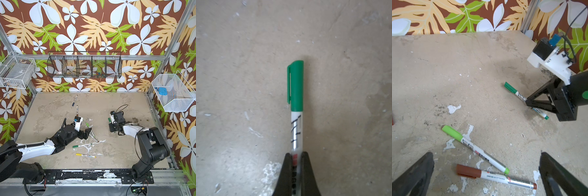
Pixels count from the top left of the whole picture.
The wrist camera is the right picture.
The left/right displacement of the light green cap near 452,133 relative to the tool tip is 63 millimeters to the left.
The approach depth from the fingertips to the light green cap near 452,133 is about 97 millimeters.
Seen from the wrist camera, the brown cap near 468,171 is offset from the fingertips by 27 millimeters to the left.
